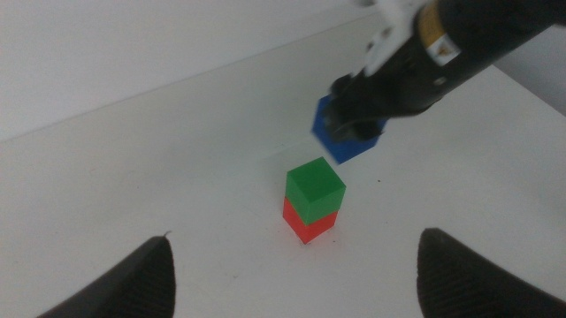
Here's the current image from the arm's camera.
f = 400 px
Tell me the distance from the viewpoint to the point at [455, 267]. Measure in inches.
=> I'd estimate 4 inches.
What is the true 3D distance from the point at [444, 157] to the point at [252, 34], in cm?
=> Around 40 centimetres.
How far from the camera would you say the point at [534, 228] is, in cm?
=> Approximately 55 centimetres.
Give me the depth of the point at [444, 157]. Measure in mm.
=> That's 619 millimetres.
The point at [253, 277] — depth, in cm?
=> 49 centimetres, roughly.
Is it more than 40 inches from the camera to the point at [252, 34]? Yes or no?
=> no
